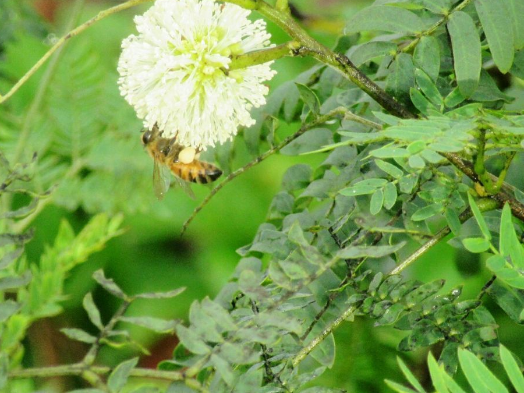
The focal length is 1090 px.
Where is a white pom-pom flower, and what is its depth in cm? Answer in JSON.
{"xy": [194, 68], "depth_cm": 17.5}
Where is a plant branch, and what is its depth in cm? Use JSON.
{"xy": [390, 273], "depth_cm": 15.7}
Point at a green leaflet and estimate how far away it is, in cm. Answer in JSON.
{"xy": [465, 52], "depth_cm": 16.3}
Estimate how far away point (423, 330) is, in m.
0.163
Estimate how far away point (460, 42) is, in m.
0.164
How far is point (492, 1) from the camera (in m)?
0.164
